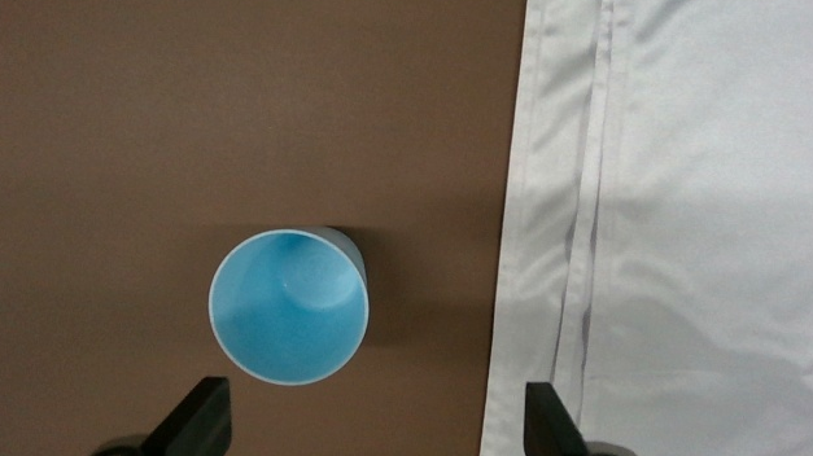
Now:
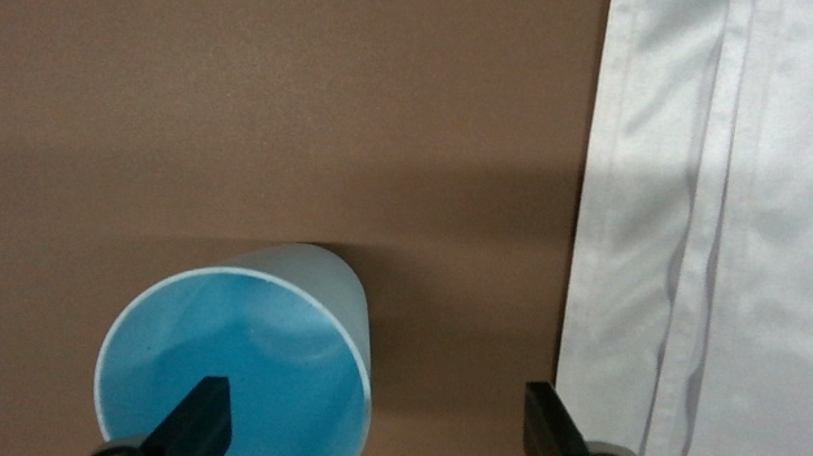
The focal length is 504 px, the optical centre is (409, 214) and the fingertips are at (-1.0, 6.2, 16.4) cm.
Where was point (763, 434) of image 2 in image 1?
[634, 353]
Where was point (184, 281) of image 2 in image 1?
[258, 244]
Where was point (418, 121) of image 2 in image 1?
[397, 144]
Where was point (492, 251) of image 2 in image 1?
[448, 232]
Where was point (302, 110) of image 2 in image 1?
[320, 138]
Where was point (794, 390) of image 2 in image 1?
[652, 321]
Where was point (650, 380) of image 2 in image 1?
[556, 316]
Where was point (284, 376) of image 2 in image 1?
[309, 318]
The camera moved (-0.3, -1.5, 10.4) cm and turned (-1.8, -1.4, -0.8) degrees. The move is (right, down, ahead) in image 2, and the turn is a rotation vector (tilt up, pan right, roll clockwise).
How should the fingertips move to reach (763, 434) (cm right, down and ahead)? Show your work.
Match in image 1: (634, 353)
Lens distortion: small
Without the rotation = (634, 353) rotated by (1.8, 1.4, 0.8) degrees = (645, 341)
Disparity in x = 645 - 763 = -118 px
Pixels from centre = 645 - 409 = 236 px
Depth = (focal length × move right - pixels from centre × move ahead) / disparity = (504 × (-0.3) - 236 × 10.4) / (-118) = (-151.2 - 2454.4) / (-118) = -2605.6 / (-118) = 22.1 cm
Right of the camera ≈ 15.7 cm
Down from the camera ≈ 9.7 cm
Offset = (right, down, depth) - fingertips = (15.7, 9.7, 22.1) - (-1.0, 6.2, 16.4) = (16.7, 3.5, 5.7) cm
Between the fingers? no
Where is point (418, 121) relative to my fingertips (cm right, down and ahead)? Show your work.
Match in image 1: (397, 144)
Lens distortion: small
Without the rotation = (397, 144) rotated by (1.8, 1.4, 0.8) degrees = (410, 128)
Disparity in x = 410 - 418 = -8 px, too small to triangulate
Depth by eye ≈ 20.6 cm
Right of the camera = (x - centre x) × depth / focal length = (418 - 409) × 20.6 / 504 = 0.4 cm
Down from the camera = (y - centre y) × depth / focal length = (121 - 214) × 20.6 / 504 = -3.8 cm
Offset = (right, down, depth) - fingertips = (0.4, -3.8, 20.6) - (-1.0, 6.2, 16.4) = (1.4, -10.0, 4.2) cm
Between the fingers? no
